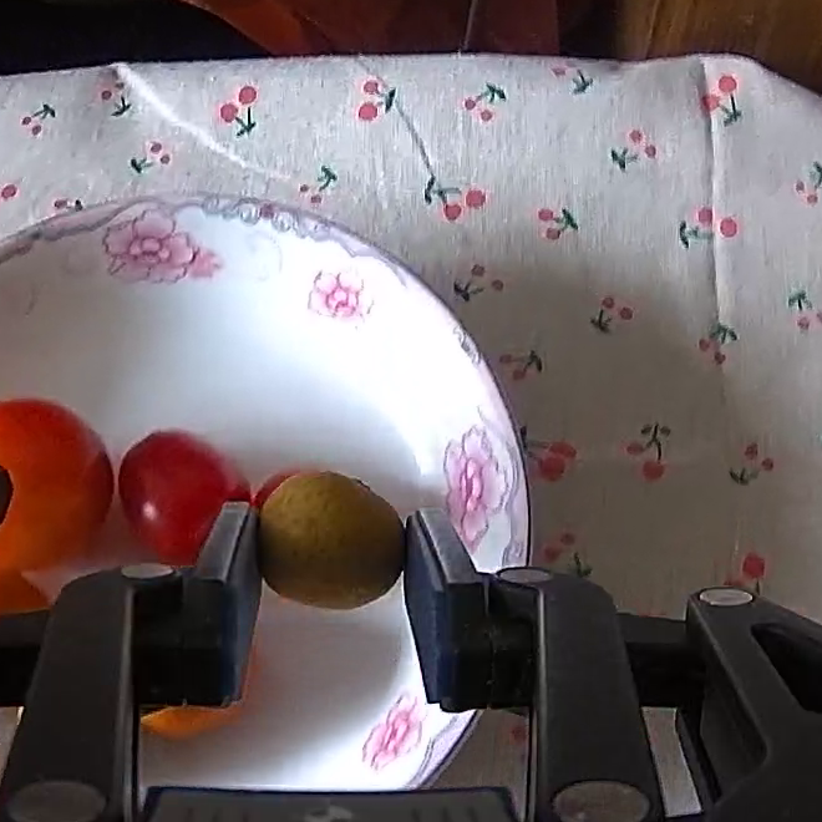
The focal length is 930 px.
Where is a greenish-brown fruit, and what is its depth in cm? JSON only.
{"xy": [331, 539], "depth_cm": 13.7}
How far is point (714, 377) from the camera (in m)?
0.250
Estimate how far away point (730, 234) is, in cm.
26.7
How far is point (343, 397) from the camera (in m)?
0.245
